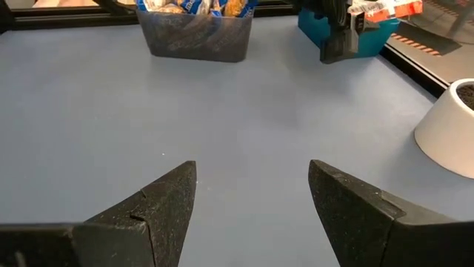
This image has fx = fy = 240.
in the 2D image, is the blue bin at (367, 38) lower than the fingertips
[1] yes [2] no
[2]
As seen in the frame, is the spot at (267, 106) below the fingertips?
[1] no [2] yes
[1]
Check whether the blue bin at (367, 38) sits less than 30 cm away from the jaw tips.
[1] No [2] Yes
[1]
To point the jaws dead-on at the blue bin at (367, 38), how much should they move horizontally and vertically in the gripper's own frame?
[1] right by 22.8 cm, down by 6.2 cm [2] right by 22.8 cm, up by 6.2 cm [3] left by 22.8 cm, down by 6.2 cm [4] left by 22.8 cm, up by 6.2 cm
[2]
